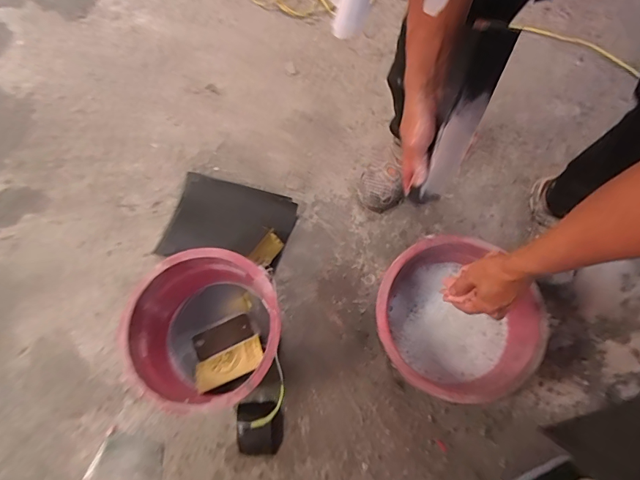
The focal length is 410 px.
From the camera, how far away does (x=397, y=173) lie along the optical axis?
0.969 m

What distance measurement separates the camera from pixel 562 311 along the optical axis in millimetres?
901

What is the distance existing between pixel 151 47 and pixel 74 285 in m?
0.729

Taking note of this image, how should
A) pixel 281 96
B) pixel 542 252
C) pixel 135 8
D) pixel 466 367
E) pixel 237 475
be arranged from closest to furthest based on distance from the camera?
pixel 542 252, pixel 466 367, pixel 237 475, pixel 281 96, pixel 135 8

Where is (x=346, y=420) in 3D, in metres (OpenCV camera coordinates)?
(0.056, 0.375, 0.858)

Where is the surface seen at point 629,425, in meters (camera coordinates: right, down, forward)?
(0.264, 0.158, 0.352)

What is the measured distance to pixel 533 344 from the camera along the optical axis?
661 mm

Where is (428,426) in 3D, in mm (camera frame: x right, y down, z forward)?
(221, 381, 841)

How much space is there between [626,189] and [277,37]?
106.4 centimetres

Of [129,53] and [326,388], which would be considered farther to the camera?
[129,53]

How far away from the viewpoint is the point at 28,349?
0.980 m

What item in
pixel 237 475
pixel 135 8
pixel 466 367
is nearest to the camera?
pixel 466 367

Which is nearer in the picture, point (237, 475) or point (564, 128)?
point (237, 475)

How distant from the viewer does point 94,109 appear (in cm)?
120.5

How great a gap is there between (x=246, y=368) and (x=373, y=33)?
96.0cm

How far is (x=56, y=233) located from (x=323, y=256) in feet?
2.308

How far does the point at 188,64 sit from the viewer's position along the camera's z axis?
47.30 inches

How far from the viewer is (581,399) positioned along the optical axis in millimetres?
827

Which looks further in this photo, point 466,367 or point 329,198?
point 329,198

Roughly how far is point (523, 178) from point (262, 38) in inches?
31.86

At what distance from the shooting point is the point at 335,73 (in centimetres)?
115.0

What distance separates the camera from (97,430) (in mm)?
894

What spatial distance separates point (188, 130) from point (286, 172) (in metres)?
0.311
